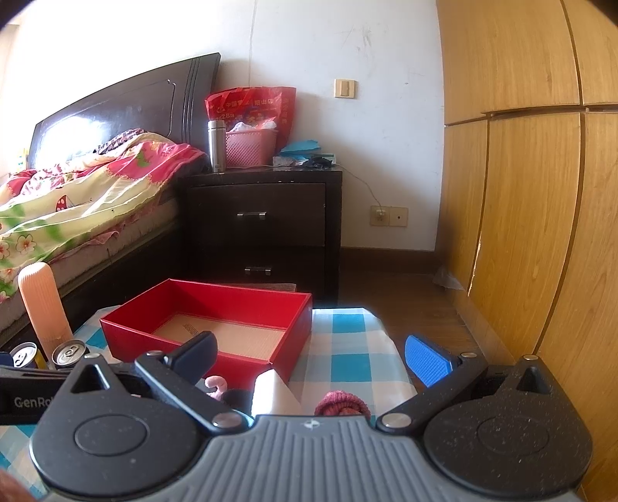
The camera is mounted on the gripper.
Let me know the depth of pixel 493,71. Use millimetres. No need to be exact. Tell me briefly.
Somewhere near 531 mm.

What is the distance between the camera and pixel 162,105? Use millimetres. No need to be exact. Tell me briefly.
I'd say 1005 mm.

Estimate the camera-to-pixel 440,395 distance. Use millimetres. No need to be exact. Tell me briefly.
It's roughly 64 mm from the lens.

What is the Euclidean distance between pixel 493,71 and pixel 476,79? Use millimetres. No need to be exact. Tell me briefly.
About 129 mm, straight-line.

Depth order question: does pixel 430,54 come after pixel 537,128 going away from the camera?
yes

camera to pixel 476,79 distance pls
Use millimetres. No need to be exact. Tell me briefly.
Close to 649 mm.

